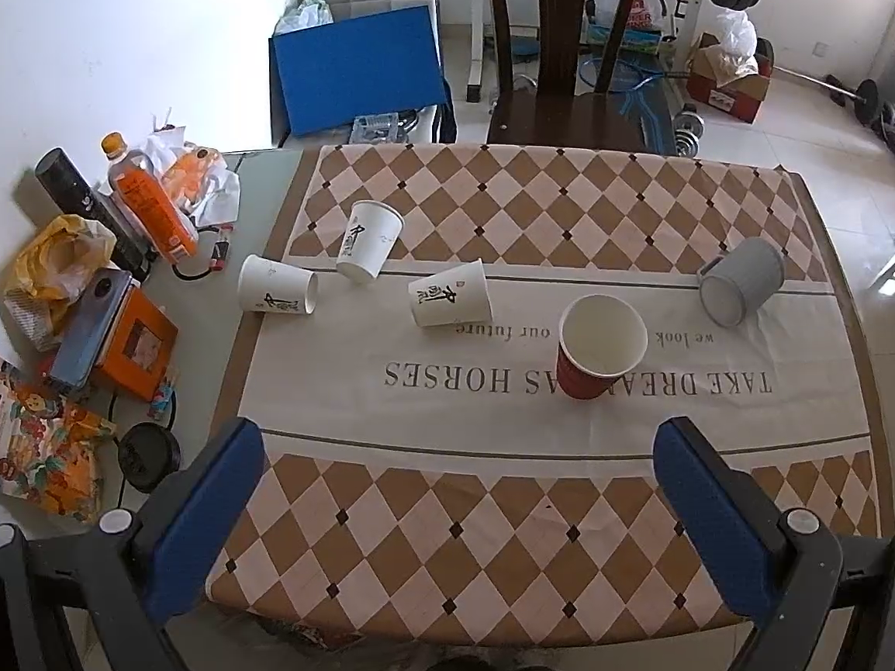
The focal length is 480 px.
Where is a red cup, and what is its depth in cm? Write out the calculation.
Pixel: (599, 350)
Opposite edges: (558, 344), (646, 350)
Span in the image = √((646 - 558)² + (350 - 344)²) = 88 px
Actual span ≈ 9.0 cm
Distance from the camera = focal length · actual span / span in the image = 480 · 9.0 / 88 = 49.1 cm
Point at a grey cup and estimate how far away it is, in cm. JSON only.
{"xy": [740, 281], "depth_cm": 50.4}
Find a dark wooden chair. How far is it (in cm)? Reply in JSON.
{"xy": [560, 50], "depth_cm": 125.3}
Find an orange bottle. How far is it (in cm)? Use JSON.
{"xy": [147, 197], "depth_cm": 53.4}
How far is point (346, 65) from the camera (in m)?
1.162
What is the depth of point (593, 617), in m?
0.381
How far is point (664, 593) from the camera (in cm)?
38.6
